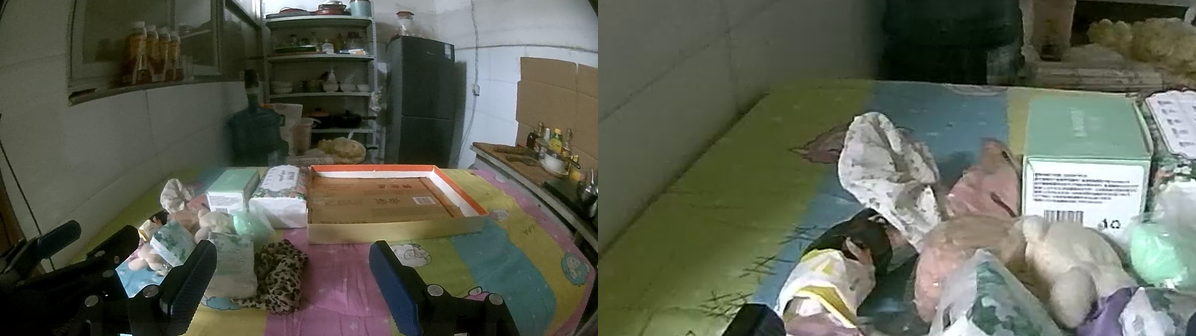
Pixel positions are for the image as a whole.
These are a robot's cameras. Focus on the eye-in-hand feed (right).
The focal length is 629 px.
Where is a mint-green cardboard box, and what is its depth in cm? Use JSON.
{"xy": [1085, 156], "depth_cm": 32.4}
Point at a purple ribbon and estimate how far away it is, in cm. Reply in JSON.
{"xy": [1107, 322], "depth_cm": 24.0}
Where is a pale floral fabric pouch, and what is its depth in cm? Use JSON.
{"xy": [890, 171], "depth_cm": 33.7}
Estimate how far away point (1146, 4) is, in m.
2.232
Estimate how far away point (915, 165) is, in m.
0.360
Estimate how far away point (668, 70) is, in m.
0.445
